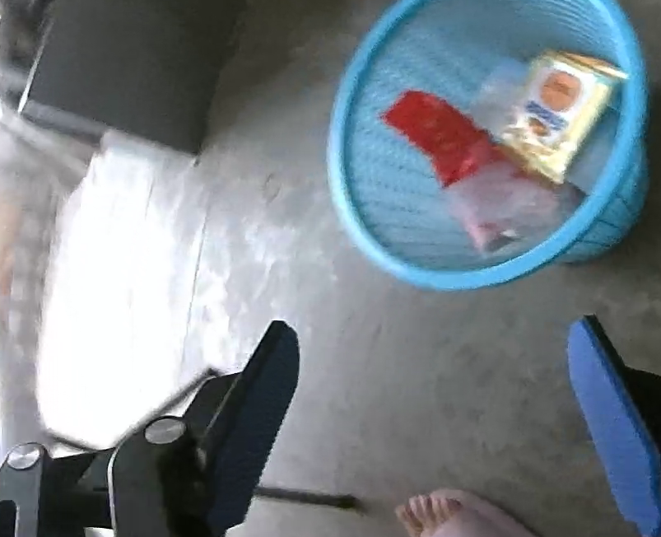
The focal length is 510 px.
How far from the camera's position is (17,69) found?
82.1cm

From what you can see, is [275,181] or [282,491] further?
[275,181]

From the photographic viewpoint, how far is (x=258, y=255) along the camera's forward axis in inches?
32.57

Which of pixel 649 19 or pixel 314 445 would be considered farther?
pixel 314 445

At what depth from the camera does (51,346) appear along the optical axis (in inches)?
72.76

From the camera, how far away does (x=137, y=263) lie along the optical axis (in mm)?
1191

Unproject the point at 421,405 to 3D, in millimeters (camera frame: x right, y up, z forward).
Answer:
(101, -162, 572)

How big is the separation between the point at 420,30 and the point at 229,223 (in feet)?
1.906

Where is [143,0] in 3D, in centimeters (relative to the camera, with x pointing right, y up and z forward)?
(-40.2, 50.9, 86.5)

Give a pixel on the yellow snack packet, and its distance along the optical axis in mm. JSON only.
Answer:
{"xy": [557, 111], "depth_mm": 350}

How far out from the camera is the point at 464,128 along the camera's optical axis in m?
0.416

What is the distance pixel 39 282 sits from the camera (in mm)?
2100

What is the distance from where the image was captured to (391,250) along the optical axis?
1.166 feet

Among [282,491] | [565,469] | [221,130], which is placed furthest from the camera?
[221,130]

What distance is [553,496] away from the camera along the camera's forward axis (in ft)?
1.461

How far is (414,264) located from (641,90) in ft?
0.604

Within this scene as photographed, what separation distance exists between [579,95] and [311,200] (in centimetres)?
46.8

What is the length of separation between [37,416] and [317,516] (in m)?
2.130
